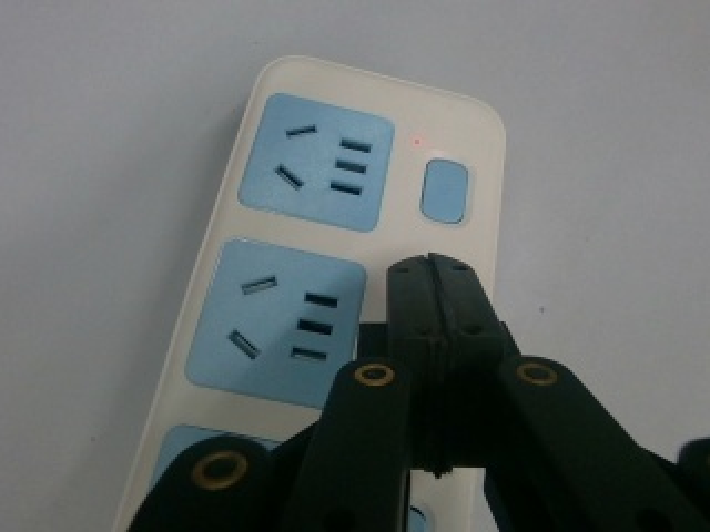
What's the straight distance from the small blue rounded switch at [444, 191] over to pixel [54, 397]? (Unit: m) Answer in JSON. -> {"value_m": 0.113}
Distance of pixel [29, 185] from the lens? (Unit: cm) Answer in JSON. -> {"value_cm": 14.4}
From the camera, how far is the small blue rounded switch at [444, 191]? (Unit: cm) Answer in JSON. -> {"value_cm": 12.4}
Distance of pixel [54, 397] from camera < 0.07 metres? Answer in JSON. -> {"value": false}
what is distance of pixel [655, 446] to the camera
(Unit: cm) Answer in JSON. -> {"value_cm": 13.8}
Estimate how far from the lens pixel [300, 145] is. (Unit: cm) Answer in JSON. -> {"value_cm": 12.3}
